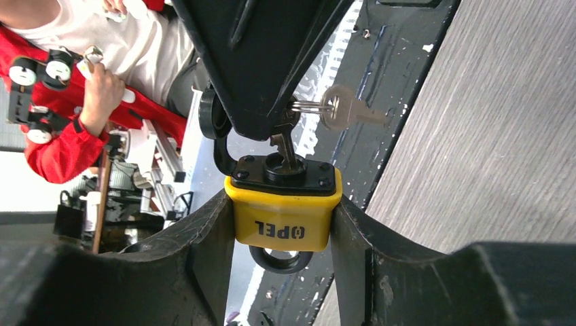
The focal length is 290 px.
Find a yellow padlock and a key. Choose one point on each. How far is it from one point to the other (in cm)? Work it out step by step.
Yellow padlock: at (280, 221), depth ~ 10.2 cm
Key: at (335, 120), depth ~ 11.7 cm
Gap in the image plane ~ 4.3 cm
Depth gap = 11.7 - 10.2 = 1.5 cm
Distance = sqrt(gap in the image plane**2 + depth gap**2) = sqrt(4.3**2 + 1.5**2) = 4.6 cm
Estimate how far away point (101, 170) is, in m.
2.581
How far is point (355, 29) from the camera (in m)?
0.319
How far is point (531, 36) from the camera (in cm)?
19.8
